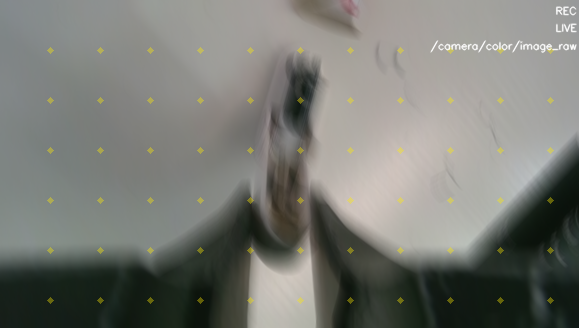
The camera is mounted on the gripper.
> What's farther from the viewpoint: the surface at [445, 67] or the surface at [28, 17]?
The farther one is the surface at [445, 67].
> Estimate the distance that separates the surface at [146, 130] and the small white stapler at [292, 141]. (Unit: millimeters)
About 81 mm, straight-line.
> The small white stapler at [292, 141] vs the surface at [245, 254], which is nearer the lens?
That would be the surface at [245, 254].
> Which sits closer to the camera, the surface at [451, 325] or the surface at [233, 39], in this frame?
That would be the surface at [451, 325].
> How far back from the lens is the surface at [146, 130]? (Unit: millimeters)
That's 179 mm.
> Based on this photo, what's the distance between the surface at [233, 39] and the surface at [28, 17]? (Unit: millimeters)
It's about 103 mm.
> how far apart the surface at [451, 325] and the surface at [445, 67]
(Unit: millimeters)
Approximately 210 mm.
